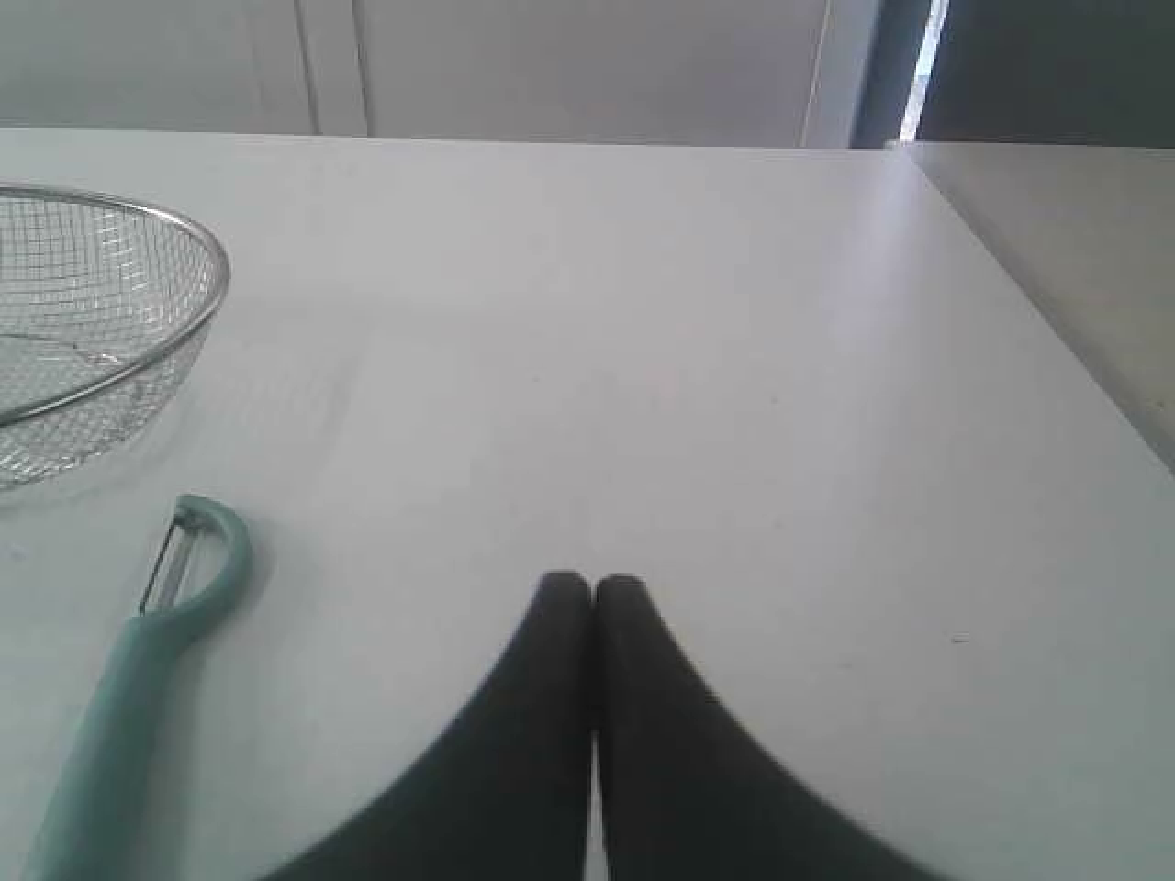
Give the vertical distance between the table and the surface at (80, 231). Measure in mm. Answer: approx. 48 mm
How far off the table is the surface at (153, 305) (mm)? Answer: approx. 27 mm
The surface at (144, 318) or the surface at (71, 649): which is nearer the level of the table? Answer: the surface at (71, 649)
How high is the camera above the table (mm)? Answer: approx. 250 mm
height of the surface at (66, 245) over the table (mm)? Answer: approx. 41 mm
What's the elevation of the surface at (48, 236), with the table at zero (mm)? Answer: approx. 43 mm
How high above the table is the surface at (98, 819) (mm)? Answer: approx. 18 mm
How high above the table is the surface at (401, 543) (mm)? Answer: approx. 0 mm
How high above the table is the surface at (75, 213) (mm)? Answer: approx. 56 mm
